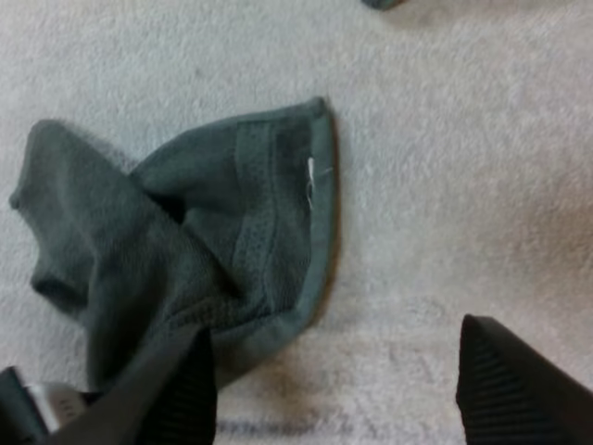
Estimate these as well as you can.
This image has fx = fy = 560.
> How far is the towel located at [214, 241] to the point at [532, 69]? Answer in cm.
21.8 cm
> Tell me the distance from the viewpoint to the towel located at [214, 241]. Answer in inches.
14.7 in
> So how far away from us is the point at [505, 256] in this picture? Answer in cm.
31.3 cm
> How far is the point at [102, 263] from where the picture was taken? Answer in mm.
375 mm
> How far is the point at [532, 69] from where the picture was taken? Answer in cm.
32.0 cm
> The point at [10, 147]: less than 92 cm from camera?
yes
